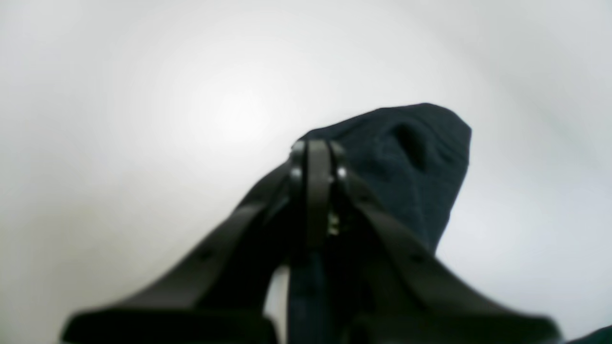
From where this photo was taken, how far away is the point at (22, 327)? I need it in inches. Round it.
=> Roughly 4 inches.
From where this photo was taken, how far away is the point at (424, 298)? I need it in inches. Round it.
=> Roughly 2 inches.
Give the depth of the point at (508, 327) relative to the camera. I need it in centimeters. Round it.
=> Around 4 centimeters.
